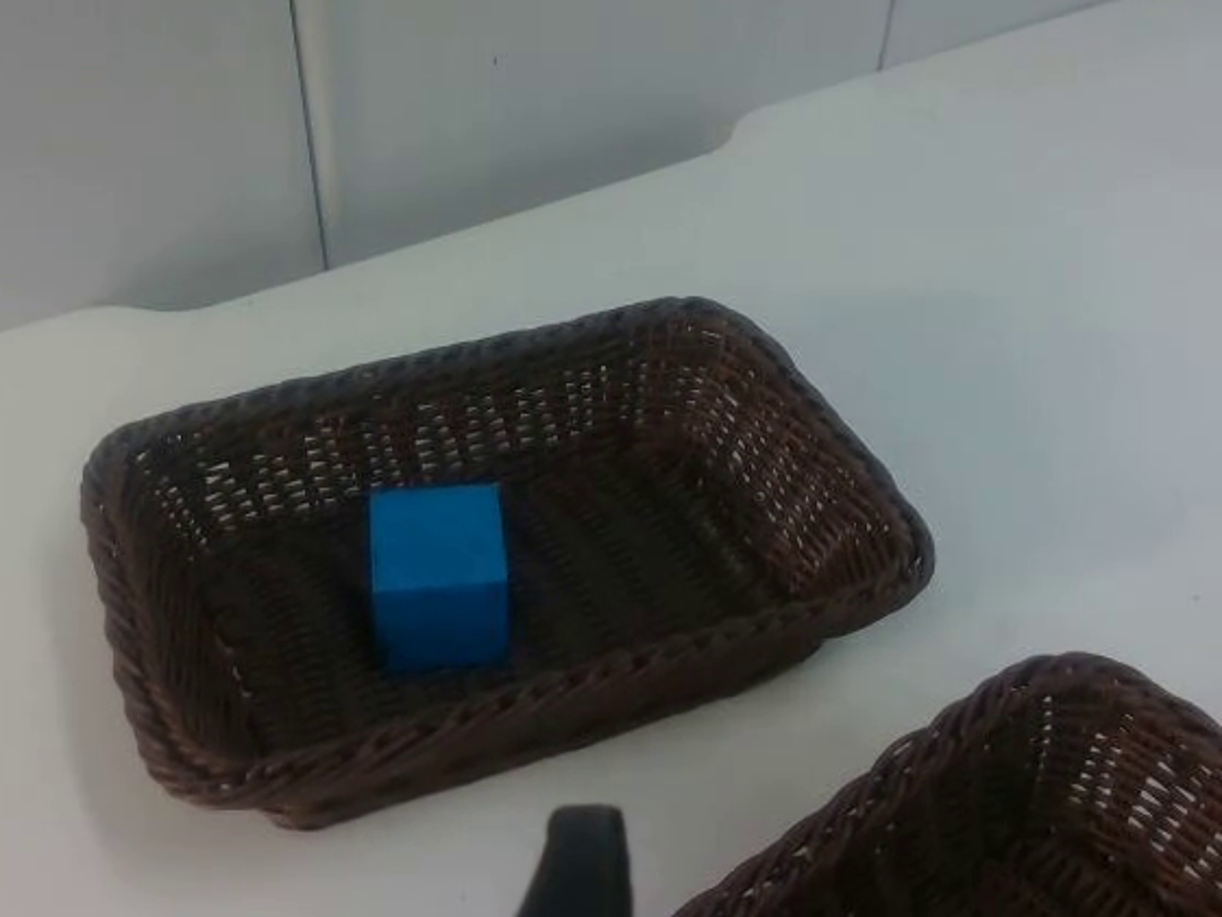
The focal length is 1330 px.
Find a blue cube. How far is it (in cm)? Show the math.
Position in the image: (434, 536)
Edge pixels: (433, 487), (445, 668)
Span in the image = √((445 - 433)² + (668 - 487)²) = 181 px
Actual span ≈ 7.0 cm
Depth = focal length × actual span / span in the image = 1330 × 7.0 / 181 = 51.4 cm
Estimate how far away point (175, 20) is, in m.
0.63
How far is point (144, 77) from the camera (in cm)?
63.9
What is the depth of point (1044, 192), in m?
0.79
